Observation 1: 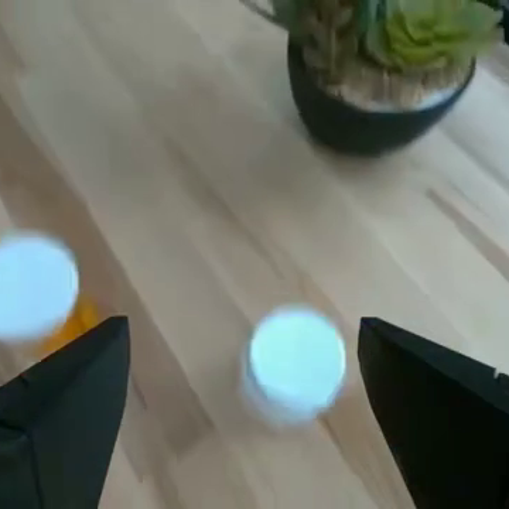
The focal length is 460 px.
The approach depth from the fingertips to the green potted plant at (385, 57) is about 15.9 cm.
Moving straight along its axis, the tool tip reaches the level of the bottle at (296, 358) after 4.8 cm.
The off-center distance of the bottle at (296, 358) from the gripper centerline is 2.1 cm right.
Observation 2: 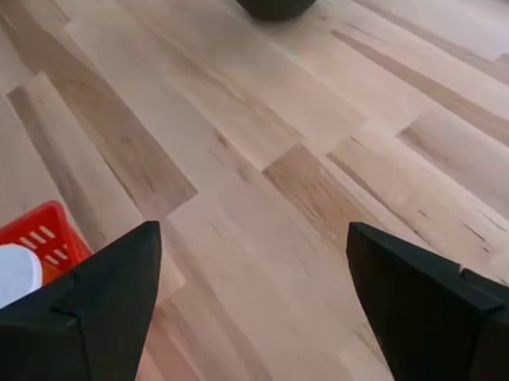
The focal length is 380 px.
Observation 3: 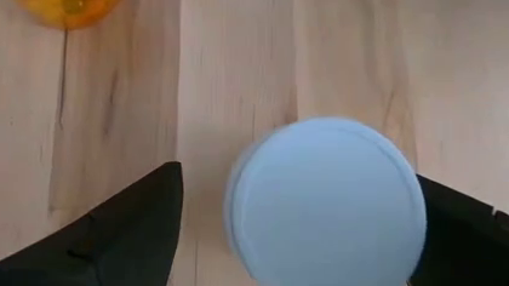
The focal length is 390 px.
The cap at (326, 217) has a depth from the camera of 6.9 cm.
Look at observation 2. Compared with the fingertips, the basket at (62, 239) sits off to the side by 11.4 cm left.
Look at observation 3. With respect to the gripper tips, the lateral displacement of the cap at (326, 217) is 0.3 cm right.
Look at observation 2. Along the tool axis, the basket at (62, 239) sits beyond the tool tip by 11.5 cm.
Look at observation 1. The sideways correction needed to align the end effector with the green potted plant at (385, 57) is 8.0 cm right.
